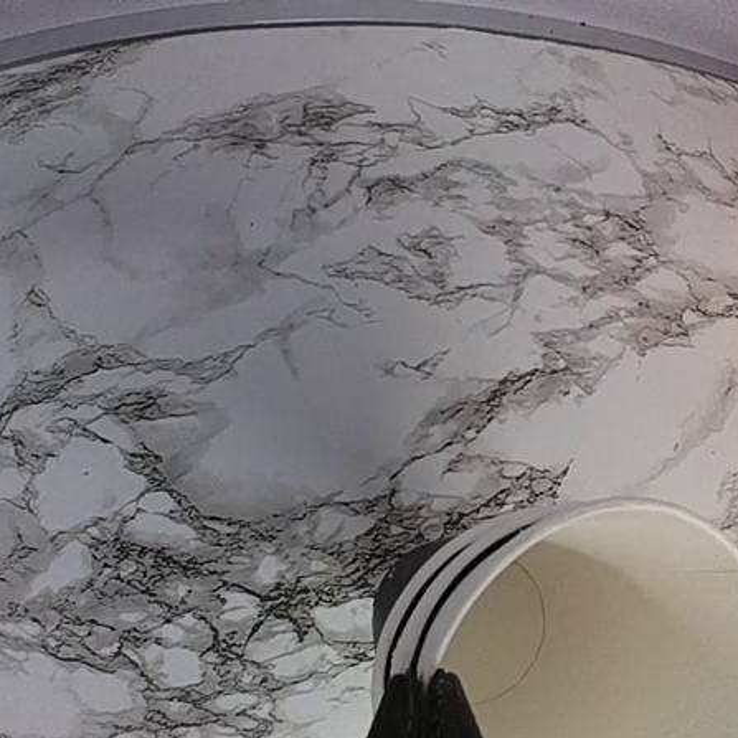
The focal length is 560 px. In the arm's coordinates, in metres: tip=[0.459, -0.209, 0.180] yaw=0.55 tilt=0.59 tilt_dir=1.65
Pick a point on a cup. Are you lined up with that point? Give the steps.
Cup: pixel (601, 628)
Where the gripper would land: (321, 550)
Offset right in the image ≈ 0.065 m
Offset up in the image ≈ -0.006 m
Image right, in the arm's axes = (cos(yaw), sin(yaw)) = (cos(0.55), sin(0.55)) = (0.853, 0.523)
Image up, in the arm's axes = (-sin(yaw), cos(yaw)) = (-0.523, 0.853)
Move = offset right · image right + offset up · image up = 0.065 · (0.853, 0.523) + (-0.006) · (-0.523, 0.853) = (0.059, 0.029) m
Goal = tip + move = (0.459, -0.209) + (0.059, 0.029) = (0.518, -0.180) m
Distance to move = √(0.059² + 0.029²) = 0.066 m
Lined up (within 0.02 m)? 0.066 ≥ 0.02, so no
